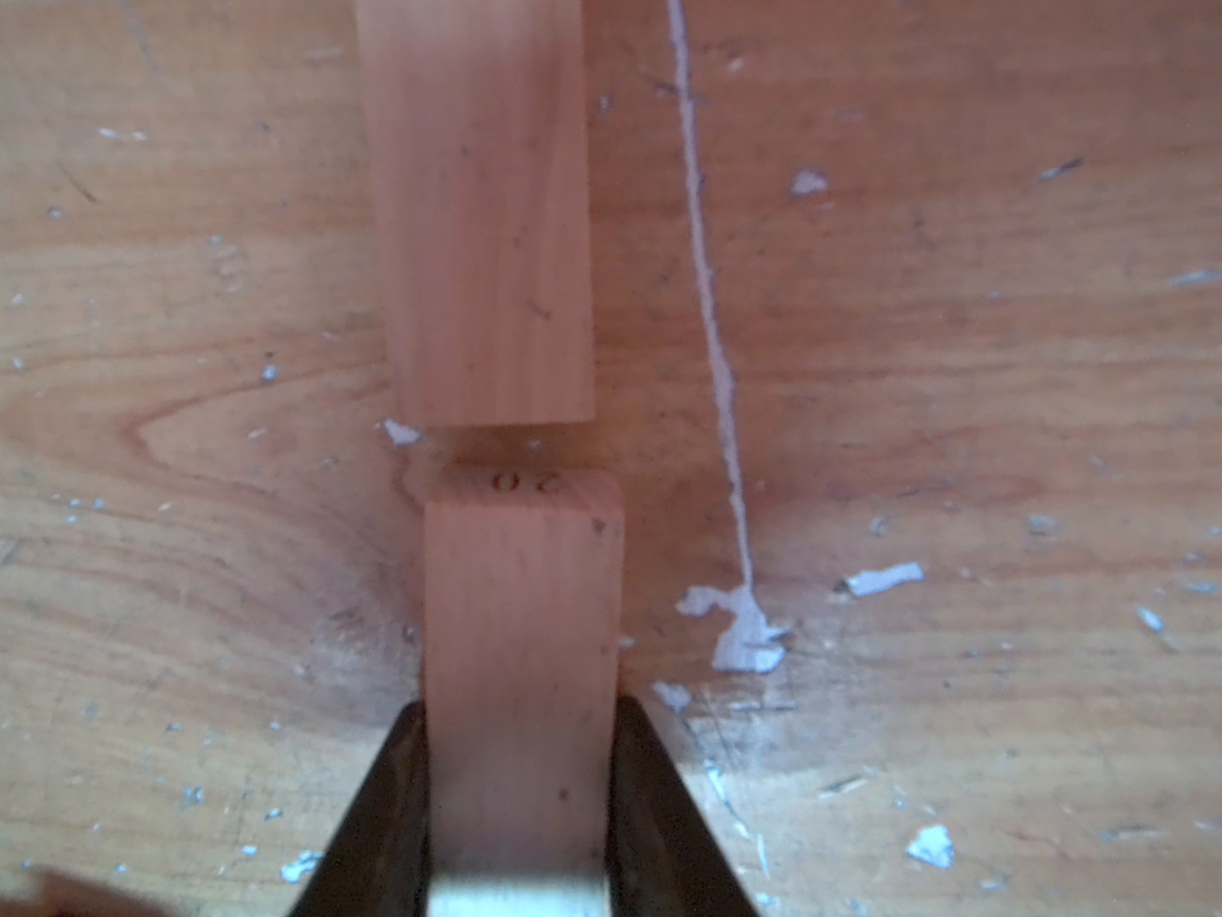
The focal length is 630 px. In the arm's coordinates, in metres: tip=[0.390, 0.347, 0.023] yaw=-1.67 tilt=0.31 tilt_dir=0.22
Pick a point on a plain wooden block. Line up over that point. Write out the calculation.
Plain wooden block: pixel (521, 607)
Where the gripper would land: (527, 734)
Error right in the picture ≈ 0.001 m
Error up in the picture ≈ 0.025 m
Picture right, in the arm's axes = (cos(yaw), sin(yaw)) = (cos(-1.67), sin(-1.67)) = (-0.099, -0.995)
Picture up, in the arm's axes = (-sin(yaw), cos(yaw)) = (0.995, -0.099)
Move = error right * picture right + error up * picture up = 0.001 * (-0.099, -0.995) + 0.025 * (0.995, -0.099) = (0.025, -0.003) m
Target = tip + move = (0.390, 0.347) + (0.025, -0.003) = (0.415, 0.344) m
Distance to move = sqrt(0.025^2 + (-0.003)^2) = 0.025 m
Already lined up (within 0.02 m)? 0.025 >= 0.02, so no
